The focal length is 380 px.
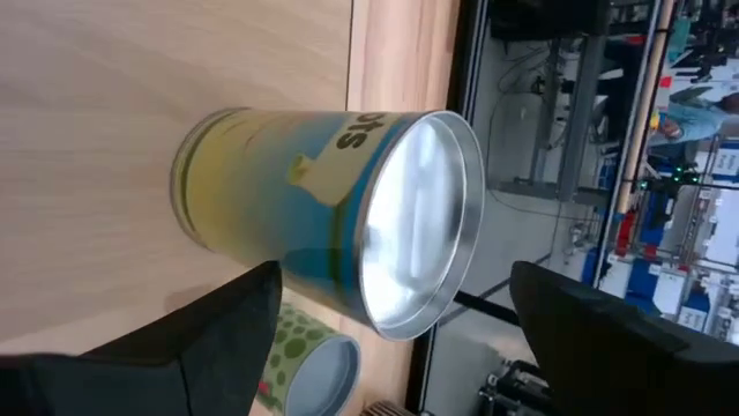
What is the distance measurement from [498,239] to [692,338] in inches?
117.78

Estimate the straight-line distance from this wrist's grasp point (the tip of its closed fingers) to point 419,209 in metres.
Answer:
0.02

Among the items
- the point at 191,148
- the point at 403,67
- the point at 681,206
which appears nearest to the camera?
the point at 191,148

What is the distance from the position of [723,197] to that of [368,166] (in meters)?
4.00

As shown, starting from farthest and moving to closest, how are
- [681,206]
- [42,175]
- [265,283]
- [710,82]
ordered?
1. [681,206]
2. [710,82]
3. [42,175]
4. [265,283]

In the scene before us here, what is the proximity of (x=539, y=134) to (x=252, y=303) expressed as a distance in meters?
3.20

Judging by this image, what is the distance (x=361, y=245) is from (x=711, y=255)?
408.4 cm

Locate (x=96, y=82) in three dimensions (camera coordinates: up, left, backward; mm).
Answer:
(43, 92, -126)

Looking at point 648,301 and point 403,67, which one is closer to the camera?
point 403,67

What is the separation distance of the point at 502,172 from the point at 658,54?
1288mm

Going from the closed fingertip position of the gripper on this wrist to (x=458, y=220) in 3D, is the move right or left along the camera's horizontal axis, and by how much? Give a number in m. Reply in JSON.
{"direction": "right", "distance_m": 0.024}

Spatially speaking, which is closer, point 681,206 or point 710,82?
point 710,82

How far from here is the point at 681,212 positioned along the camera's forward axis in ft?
10.03

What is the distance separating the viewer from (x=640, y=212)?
3188 millimetres

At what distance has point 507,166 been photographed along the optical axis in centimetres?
280.6

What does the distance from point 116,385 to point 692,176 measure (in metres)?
3.97

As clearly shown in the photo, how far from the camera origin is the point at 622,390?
0.220 feet

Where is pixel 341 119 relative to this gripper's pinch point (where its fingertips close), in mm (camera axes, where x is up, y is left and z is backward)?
(47, 19, -9)

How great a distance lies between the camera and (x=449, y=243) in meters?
0.14

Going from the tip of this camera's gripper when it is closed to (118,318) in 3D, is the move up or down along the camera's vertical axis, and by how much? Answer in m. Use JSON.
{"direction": "down", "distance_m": 0.024}

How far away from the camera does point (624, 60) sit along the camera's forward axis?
8.548ft

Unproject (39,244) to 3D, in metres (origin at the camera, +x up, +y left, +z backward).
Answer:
(-0.011, 0.107, -0.122)

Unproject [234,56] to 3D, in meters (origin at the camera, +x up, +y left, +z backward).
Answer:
(0.067, 0.057, -0.162)

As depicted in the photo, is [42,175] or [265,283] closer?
[265,283]

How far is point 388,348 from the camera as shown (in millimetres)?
388

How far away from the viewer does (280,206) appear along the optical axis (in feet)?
0.37

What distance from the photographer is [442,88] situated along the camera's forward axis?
373 mm
